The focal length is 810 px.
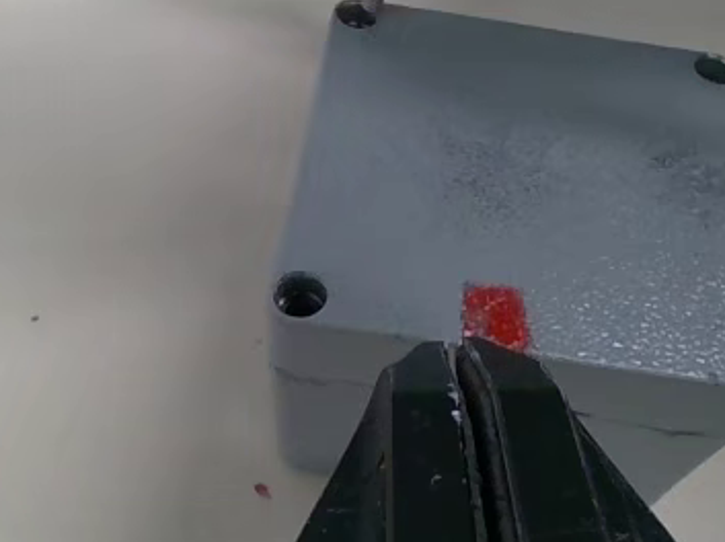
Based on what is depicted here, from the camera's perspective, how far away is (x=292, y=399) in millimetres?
130

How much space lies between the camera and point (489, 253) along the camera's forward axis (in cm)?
12.1

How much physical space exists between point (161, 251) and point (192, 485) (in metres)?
0.056

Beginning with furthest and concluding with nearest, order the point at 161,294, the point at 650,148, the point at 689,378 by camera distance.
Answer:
1. the point at 161,294
2. the point at 650,148
3. the point at 689,378

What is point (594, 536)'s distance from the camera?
0.061m

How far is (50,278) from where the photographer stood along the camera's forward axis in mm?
178

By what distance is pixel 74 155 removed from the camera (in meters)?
0.199

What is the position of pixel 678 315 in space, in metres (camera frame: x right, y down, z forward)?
(0.047, 0.007, 0.118)

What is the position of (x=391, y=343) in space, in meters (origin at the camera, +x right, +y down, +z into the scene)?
(0.004, 0.010, 0.114)

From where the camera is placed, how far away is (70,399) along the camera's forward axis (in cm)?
16.1

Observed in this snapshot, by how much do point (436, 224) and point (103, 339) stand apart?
0.272ft

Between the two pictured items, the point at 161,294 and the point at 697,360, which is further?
the point at 161,294

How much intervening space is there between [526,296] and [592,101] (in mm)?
45

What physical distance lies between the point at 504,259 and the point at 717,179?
0.043 meters

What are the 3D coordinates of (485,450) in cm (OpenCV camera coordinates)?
(1.1, 1.6, 7.1)

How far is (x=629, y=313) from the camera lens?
0.117 metres

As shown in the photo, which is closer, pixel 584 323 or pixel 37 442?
pixel 584 323

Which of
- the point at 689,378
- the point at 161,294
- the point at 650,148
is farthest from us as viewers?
the point at 161,294

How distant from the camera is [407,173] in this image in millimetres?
130

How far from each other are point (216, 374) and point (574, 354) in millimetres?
81

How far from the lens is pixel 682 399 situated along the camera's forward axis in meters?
0.115

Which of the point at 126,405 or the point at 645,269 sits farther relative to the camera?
the point at 126,405

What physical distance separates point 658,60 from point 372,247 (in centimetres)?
7.1
